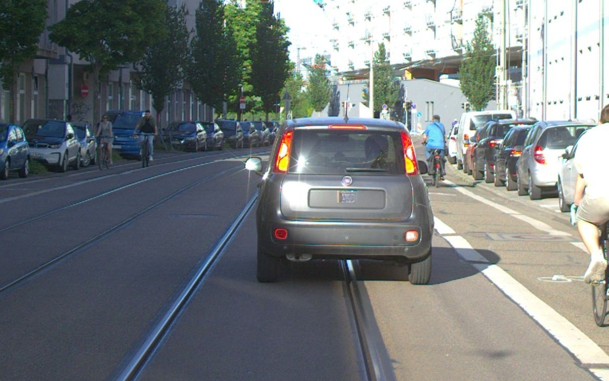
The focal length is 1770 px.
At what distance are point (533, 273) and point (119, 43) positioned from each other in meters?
50.7

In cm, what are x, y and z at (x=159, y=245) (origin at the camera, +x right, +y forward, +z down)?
(-171, 2093, 65)

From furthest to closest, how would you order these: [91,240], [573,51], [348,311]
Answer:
[573,51] → [91,240] → [348,311]

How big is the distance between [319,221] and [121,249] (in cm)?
507

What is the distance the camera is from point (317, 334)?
12629 mm

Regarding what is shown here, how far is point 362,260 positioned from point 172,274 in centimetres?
211

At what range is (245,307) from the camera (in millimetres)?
14245

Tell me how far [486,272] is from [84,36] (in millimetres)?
50318

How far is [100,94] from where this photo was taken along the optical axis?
79378 millimetres

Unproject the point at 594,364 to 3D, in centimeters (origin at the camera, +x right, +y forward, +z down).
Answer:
(188, 1147, 112)

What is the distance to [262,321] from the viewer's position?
13.4m

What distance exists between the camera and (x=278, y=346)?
1201 centimetres

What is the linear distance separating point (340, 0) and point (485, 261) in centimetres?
4183

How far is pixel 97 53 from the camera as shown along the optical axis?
66.5 metres

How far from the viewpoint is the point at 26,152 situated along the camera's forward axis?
46.5 metres

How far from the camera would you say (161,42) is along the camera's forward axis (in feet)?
219

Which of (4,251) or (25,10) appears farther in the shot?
(25,10)

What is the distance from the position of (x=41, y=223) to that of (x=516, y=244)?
7173 millimetres

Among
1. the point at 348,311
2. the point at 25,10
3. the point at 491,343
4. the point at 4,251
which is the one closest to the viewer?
the point at 491,343

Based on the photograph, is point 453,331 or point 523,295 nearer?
point 453,331

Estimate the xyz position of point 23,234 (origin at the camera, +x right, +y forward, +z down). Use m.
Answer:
(-3.65, 23.06, 0.57)

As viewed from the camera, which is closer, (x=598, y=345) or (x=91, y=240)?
(x=598, y=345)

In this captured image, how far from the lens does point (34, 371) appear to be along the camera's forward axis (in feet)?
35.3
